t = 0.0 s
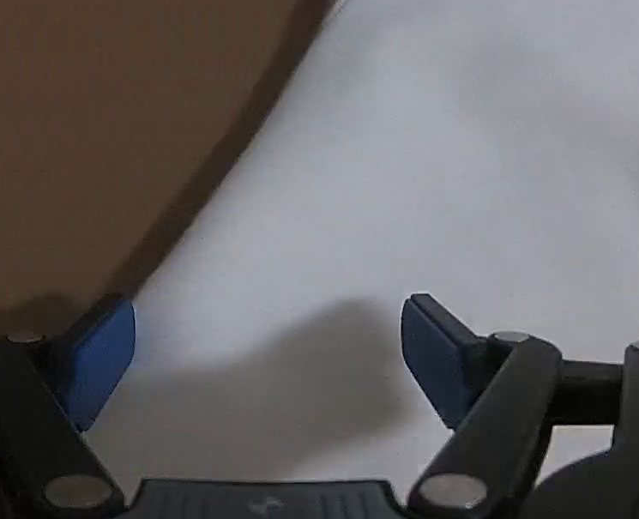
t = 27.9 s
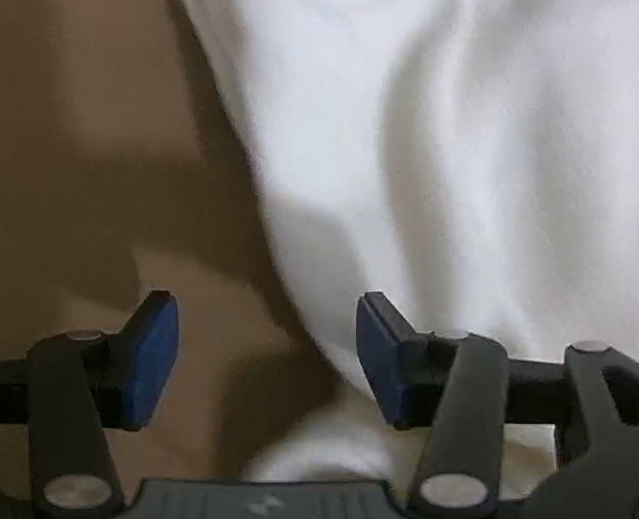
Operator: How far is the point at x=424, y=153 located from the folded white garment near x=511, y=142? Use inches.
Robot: about 1.2 inches
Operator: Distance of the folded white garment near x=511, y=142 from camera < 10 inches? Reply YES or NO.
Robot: YES
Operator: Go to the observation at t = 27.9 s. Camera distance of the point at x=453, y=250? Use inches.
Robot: about 7.5 inches
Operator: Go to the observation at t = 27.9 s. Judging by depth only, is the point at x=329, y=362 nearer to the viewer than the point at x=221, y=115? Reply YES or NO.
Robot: YES
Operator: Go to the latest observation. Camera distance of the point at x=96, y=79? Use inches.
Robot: about 9.1 inches
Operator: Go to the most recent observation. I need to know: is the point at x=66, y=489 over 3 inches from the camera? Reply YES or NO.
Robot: NO
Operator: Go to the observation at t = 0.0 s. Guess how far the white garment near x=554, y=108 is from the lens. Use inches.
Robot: about 9.6 inches
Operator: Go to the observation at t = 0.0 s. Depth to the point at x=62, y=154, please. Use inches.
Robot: about 9.5 inches
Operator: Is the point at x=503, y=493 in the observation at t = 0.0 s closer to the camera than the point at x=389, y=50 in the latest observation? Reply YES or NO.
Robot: YES
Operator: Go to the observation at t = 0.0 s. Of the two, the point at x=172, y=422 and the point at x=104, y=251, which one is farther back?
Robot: the point at x=104, y=251
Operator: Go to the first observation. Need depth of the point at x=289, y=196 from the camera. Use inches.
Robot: about 8.7 inches
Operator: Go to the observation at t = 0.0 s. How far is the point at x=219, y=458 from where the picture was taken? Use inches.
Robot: about 7.4 inches
